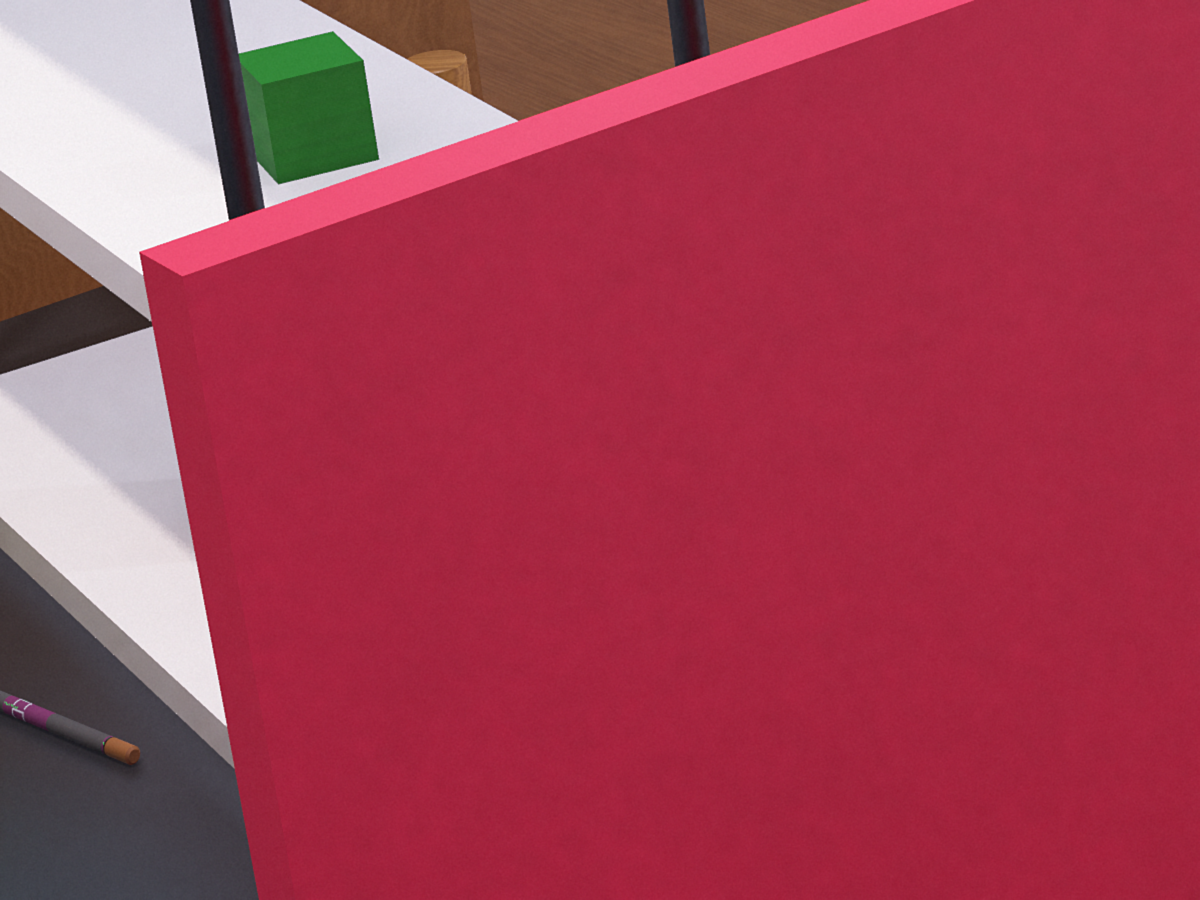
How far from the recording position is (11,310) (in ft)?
6.689

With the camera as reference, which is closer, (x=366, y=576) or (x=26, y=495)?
(x=366, y=576)

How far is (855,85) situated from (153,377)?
0.921 metres

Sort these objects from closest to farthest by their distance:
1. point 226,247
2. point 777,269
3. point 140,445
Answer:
point 226,247, point 777,269, point 140,445

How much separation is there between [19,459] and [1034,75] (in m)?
0.871

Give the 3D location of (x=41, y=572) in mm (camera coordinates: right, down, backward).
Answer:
(-225, 49, -1693)

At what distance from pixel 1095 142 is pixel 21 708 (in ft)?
2.312

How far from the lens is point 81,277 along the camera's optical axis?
2055 millimetres

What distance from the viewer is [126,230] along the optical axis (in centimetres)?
149.8

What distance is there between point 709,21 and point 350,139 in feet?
11.208

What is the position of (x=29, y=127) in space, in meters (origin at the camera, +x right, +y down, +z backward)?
(-0.219, -0.124, -1.610)

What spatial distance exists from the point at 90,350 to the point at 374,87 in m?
0.319

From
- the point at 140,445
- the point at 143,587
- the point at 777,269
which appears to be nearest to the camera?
the point at 777,269

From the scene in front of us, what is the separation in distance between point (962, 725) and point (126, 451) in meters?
0.796

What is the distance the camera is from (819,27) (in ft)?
3.146

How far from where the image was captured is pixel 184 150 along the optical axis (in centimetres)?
156.5

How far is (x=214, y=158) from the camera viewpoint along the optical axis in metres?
1.553

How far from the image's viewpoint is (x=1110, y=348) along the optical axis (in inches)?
40.06

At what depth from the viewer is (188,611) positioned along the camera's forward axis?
1622 millimetres

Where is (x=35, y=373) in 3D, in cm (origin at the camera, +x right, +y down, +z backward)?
(-25.0, -3.4, -185.6)

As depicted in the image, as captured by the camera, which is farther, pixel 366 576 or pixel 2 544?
pixel 2 544

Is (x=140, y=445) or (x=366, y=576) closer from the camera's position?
(x=366, y=576)

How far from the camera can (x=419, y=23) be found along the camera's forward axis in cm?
211.8
